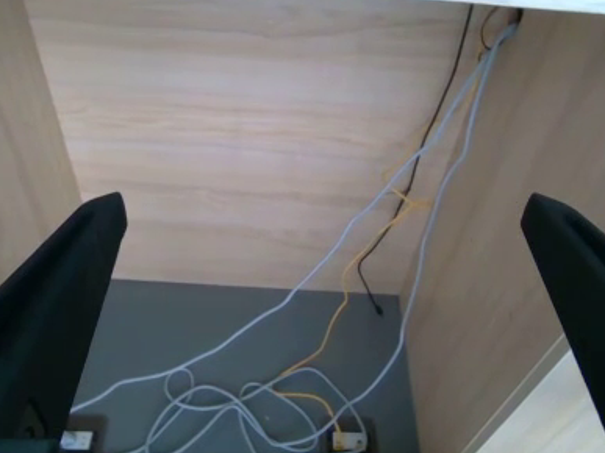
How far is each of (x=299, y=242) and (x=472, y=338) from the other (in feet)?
1.421

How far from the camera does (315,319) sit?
3.906 feet

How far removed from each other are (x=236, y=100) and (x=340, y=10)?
0.226 meters

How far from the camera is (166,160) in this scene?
983mm

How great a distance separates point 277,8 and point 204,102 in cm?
20.4

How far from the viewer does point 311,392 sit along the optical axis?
1083 millimetres

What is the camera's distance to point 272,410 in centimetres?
105.9

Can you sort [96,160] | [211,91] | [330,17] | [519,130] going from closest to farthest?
1. [519,130]
2. [330,17]
3. [211,91]
4. [96,160]

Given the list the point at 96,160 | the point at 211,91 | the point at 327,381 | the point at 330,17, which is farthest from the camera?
the point at 327,381

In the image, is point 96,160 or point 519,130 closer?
point 519,130

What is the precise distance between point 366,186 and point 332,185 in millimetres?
66

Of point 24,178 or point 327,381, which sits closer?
point 24,178

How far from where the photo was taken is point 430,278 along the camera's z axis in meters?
1.034

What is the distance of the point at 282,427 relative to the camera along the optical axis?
1.040 metres

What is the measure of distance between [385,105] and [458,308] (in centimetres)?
36.1

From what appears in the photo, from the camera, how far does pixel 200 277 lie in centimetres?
122.8

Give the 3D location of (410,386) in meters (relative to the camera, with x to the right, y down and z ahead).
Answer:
(0.226, 0.336, 1.112)

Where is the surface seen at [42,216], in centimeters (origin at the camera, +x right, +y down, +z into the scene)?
(-43.6, -1.6, 88.3)

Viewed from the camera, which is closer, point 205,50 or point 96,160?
point 205,50

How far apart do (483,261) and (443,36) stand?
1.137 ft

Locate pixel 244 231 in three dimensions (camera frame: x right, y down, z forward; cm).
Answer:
(-12.1, 1.3, 111.9)

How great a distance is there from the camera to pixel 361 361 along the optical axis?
1135 millimetres

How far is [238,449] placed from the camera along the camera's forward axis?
1.011 meters
